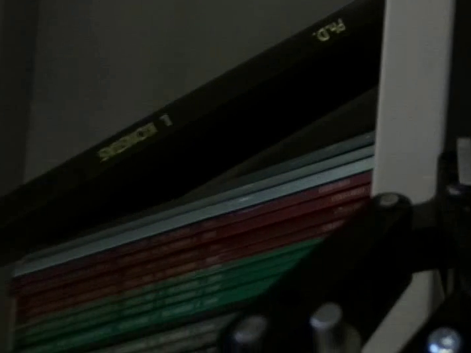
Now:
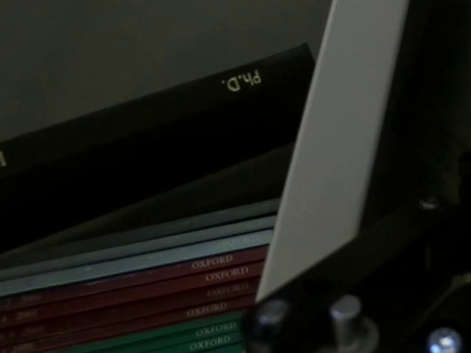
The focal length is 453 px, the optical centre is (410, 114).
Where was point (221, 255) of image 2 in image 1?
[340, 180]
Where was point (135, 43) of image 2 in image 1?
[239, 13]
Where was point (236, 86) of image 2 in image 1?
[325, 36]
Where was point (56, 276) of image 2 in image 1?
[222, 206]
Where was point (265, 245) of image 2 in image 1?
[372, 170]
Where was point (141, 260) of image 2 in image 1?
[280, 189]
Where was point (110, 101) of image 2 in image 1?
[229, 67]
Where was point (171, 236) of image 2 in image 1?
[298, 168]
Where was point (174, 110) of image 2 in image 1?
[282, 63]
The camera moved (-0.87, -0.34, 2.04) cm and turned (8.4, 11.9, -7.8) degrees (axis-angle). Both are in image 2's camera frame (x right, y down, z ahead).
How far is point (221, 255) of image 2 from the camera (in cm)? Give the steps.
Match in image 1: (340, 180)
Lens distortion: small
With the camera's turn undone = (340, 180) rotated by (-8.4, -11.9, 7.8) degrees = (221, 238)
Parallax in y = 238 − 255 = -17 px
Pixels from centre = 238 − 114 = 124 px
Depth = (focal length × move down − pixels from centre × move ahead) ÷ parallax = (453 × (-0.34) − 124 × 2.04) ÷ (-17) = (-154.02 − 252.96) ÷ (-17) = -406.98 ÷ (-17) = 23.9 cm
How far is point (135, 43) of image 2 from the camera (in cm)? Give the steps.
Match in image 1: (239, 13)
Lens distortion: small
With the camera's turn undone = (239, 13) rotated by (-8.4, -11.9, 7.8) degrees = (140, 44)
Parallax in x = 140 − 135 = 5 px, too small to triangulate
Depth ≈ 41.0 cm
